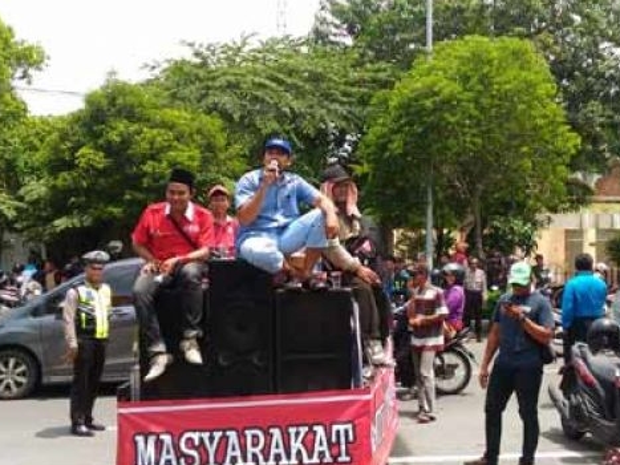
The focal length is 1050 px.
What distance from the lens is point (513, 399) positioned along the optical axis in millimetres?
12549

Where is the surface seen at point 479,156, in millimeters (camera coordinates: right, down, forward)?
(3861, -1734, 23692)

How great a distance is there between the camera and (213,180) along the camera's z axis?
78.8ft

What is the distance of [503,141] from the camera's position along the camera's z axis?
23403mm

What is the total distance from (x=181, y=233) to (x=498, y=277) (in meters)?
19.1

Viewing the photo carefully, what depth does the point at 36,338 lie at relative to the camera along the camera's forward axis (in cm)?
1257

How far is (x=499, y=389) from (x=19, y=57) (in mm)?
31205

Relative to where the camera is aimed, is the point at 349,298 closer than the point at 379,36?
Yes

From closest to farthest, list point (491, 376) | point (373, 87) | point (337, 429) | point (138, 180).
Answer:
1. point (337, 429)
2. point (491, 376)
3. point (138, 180)
4. point (373, 87)

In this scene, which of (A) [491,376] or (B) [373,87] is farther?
(B) [373,87]

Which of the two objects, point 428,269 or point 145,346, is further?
point 428,269

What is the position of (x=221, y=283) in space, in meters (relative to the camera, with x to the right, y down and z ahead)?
(-0.53, 0.31, 6.26)

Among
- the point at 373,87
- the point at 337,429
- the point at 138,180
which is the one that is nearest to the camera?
the point at 337,429

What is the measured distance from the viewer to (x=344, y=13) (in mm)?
33705

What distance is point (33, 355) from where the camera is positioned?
12672 mm

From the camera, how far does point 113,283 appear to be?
1250 cm

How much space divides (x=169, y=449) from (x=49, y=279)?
1760 cm

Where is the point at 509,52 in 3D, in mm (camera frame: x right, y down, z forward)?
(4560, -4119, 23868)

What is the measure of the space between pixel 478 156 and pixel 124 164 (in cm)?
820

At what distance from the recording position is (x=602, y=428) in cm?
858

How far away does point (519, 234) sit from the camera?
107ft

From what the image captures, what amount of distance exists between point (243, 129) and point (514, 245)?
1026 centimetres

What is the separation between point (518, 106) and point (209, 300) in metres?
17.8
